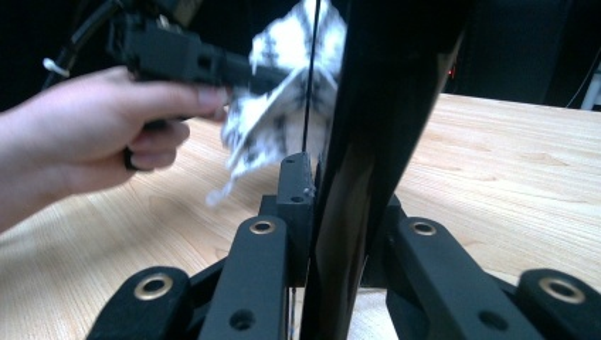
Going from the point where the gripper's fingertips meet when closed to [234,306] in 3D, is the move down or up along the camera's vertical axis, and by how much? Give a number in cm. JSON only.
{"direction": "down", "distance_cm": 1.6}

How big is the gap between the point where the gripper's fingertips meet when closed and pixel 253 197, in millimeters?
203

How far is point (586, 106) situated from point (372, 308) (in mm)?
1745

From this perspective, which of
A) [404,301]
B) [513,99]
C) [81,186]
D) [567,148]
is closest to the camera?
[404,301]

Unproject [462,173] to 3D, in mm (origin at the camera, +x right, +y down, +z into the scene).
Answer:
(161, 4, 303)

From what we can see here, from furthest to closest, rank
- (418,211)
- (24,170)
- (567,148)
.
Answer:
(567,148) → (418,211) → (24,170)

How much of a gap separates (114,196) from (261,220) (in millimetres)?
325

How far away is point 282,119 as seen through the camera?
0.733 ft

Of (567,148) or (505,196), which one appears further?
(567,148)

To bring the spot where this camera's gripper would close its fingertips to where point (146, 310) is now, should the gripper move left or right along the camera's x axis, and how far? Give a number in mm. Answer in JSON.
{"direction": "left", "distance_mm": 35}

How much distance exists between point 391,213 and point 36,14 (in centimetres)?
105.4

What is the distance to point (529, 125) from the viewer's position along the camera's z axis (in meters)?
0.380

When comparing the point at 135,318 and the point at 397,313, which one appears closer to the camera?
the point at 135,318

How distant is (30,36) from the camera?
77.4cm

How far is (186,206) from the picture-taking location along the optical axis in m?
0.305

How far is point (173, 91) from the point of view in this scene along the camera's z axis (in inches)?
8.11

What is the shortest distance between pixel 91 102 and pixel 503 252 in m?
0.290

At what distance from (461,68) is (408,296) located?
6.258ft

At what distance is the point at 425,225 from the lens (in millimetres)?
76

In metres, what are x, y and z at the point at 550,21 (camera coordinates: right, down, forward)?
(1.001, -0.591, 1.222)

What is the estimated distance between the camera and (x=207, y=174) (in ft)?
1.171

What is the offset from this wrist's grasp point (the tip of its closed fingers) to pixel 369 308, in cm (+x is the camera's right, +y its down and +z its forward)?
(3.3, 7.8, 7.5)

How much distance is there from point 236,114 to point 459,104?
0.381 meters

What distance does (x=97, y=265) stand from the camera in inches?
9.60

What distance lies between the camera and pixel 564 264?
199 millimetres

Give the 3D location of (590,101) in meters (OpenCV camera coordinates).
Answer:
(1.280, -0.302, 1.351)
